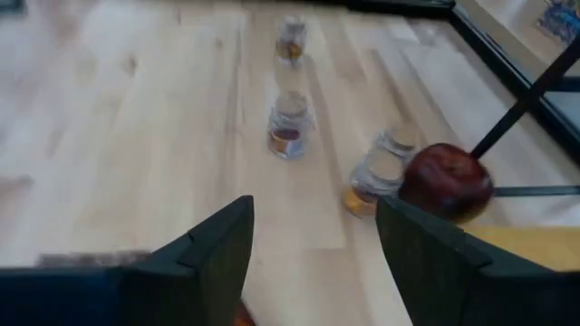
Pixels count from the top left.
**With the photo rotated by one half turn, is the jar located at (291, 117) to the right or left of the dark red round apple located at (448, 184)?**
right

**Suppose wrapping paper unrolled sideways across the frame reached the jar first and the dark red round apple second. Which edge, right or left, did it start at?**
left

